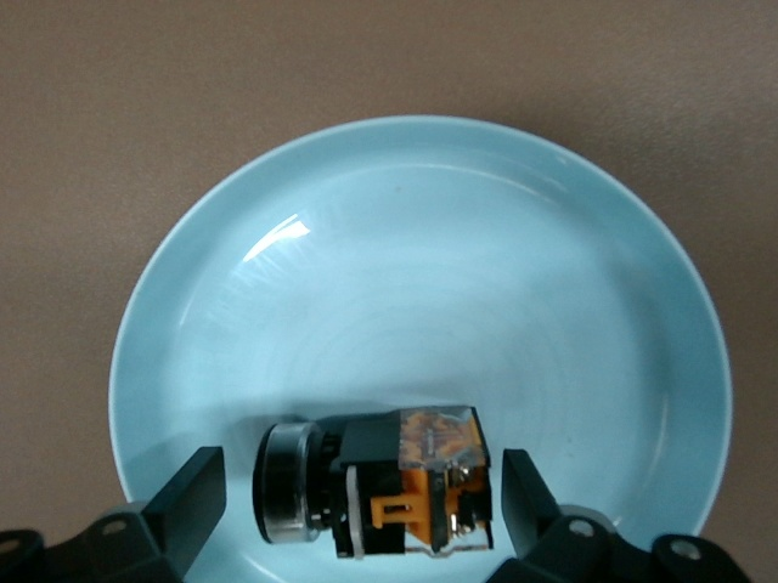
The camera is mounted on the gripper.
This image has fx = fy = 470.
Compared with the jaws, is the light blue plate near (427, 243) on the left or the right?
right
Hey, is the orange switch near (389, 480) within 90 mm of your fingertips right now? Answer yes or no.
yes
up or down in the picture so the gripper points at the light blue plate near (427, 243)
up
